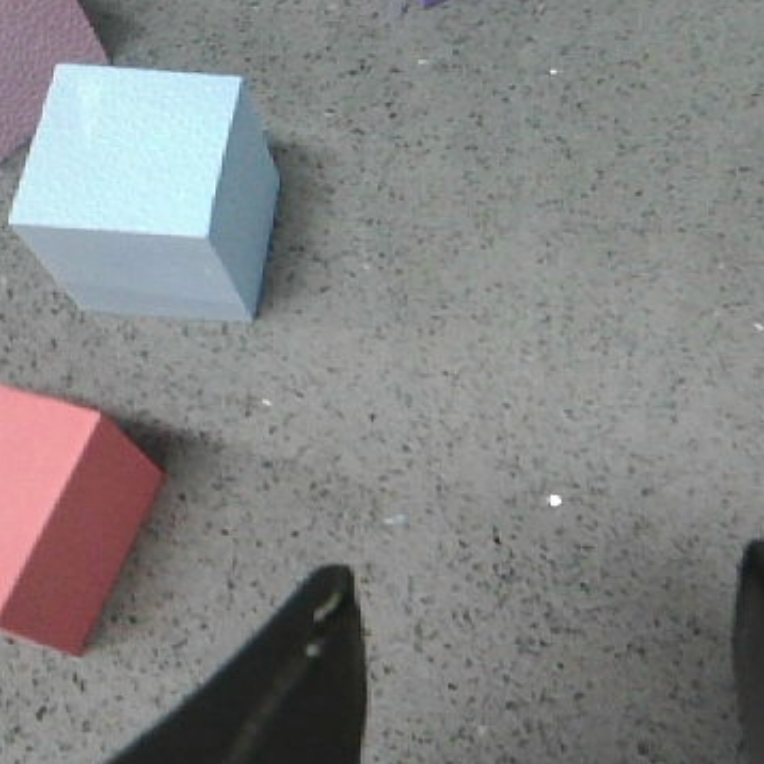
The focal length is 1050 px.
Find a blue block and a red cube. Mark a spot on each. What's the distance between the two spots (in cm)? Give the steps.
Blue block: at (150, 184), depth ≈ 32.2 cm
Red cube: at (7, 498), depth ≈ 28.5 cm
Offset across the image ≈ 9.3 cm
Depth offset = 32.2 - 28.5 = 3.7 cm
Straight-line distance = √(offset across the image² + depth offset²) = √(9.3² + 3.7²) = 10.0 cm
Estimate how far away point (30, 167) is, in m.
0.323
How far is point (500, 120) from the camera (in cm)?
41.2
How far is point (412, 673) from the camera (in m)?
0.328
